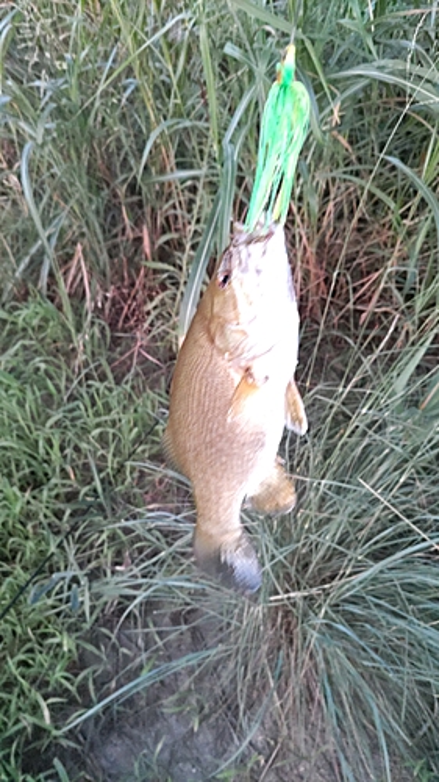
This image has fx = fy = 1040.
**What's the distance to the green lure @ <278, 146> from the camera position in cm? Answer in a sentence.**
It's about 66.9 centimetres away.

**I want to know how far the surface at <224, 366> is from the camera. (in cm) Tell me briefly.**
Roughly 79.3 centimetres.

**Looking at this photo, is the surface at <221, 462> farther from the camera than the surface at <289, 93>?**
Yes

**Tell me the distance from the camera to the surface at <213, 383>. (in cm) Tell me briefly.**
Somewhere near 80.2 centimetres.

